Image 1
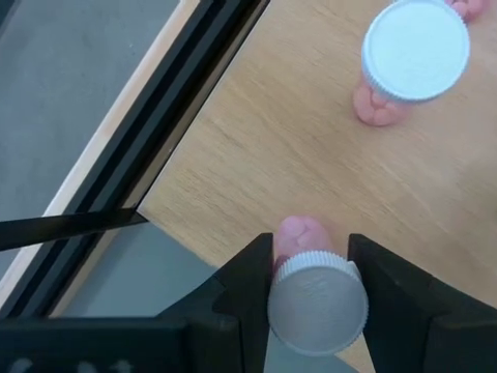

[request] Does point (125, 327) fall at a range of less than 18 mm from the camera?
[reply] no
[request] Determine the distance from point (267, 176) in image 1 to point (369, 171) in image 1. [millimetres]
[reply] 50
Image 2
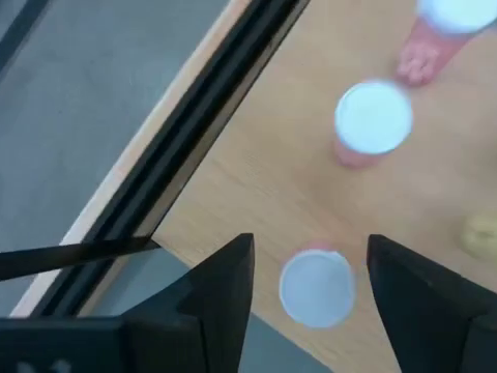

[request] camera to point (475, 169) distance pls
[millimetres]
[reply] 140
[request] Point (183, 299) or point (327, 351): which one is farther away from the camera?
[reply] point (327, 351)
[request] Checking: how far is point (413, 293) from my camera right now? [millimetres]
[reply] 72
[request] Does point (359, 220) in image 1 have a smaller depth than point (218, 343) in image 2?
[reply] no
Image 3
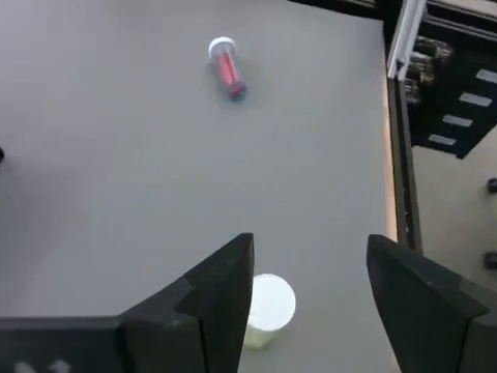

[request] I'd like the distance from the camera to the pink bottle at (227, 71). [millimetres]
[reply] 284
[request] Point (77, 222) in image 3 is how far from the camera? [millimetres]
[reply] 219
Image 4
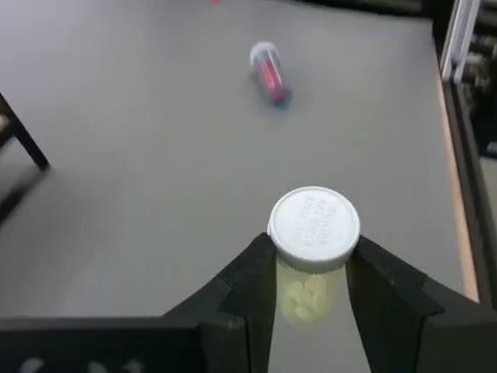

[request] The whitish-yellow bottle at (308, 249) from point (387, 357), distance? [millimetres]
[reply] 30
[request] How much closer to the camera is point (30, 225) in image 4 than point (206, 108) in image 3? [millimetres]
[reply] 67
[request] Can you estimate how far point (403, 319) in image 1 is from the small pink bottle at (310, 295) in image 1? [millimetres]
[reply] 22
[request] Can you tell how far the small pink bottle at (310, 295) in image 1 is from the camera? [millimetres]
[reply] 80
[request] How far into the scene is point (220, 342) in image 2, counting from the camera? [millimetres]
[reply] 70
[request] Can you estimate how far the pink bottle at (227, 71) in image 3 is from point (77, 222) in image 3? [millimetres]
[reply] 162
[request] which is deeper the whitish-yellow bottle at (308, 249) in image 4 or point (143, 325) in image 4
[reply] whitish-yellow bottle at (308, 249) in image 4
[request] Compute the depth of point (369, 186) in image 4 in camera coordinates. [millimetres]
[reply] 216
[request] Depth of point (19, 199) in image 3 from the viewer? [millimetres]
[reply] 225
